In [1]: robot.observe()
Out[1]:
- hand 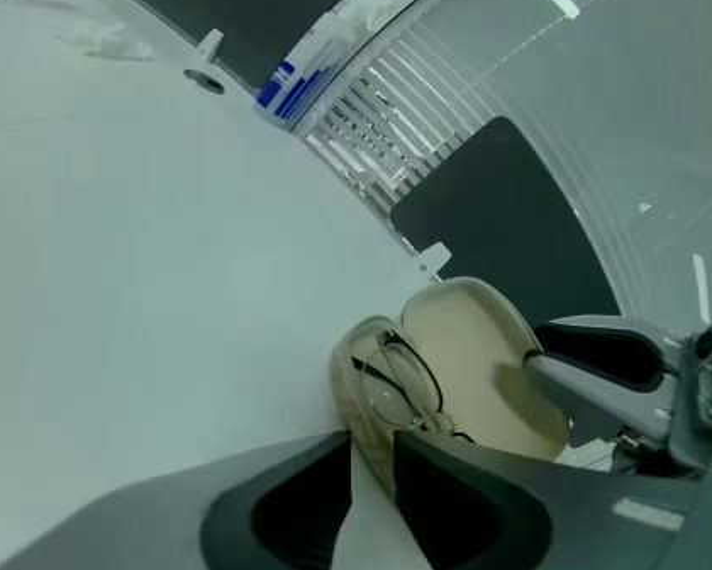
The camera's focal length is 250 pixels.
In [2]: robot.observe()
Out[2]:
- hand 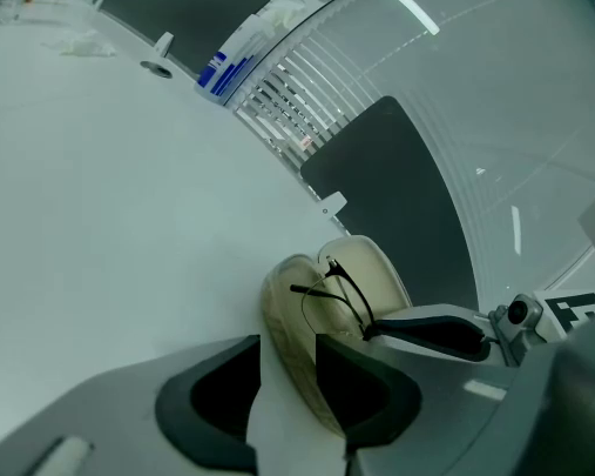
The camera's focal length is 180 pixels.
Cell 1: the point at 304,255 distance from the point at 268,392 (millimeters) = 127
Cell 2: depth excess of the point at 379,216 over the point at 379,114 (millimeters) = 96
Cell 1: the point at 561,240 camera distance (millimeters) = 341
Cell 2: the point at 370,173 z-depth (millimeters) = 342
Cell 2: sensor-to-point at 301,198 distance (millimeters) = 344
